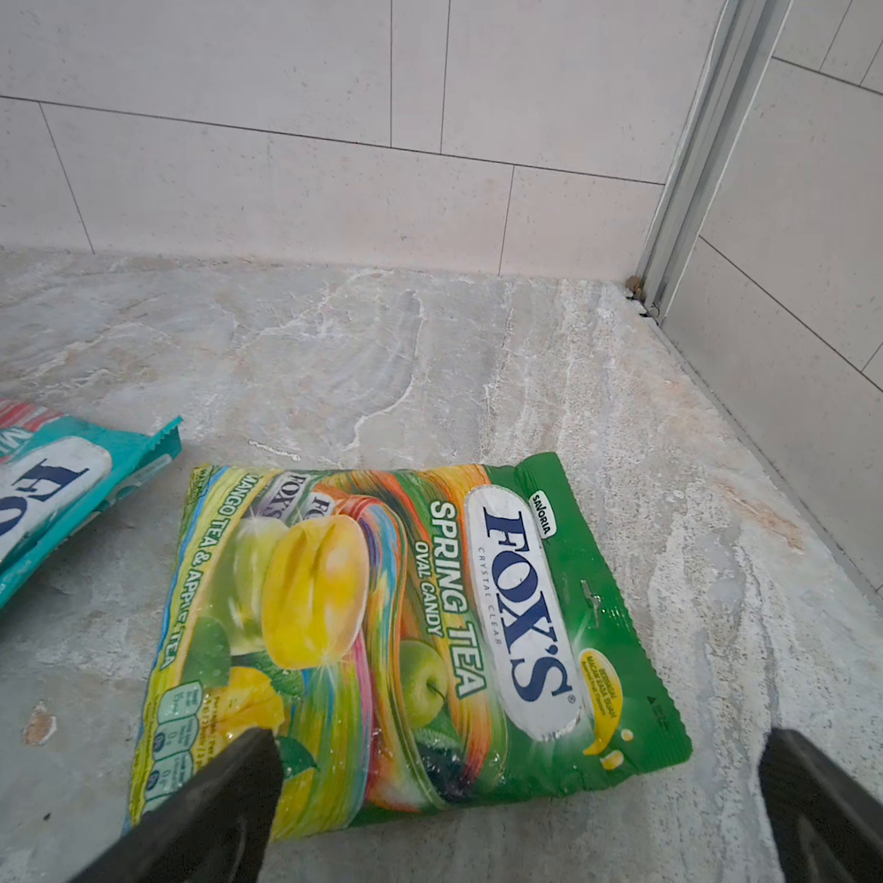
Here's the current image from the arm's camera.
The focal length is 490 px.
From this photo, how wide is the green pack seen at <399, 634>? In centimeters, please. 16.1
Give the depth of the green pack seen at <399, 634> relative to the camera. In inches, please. 6.4
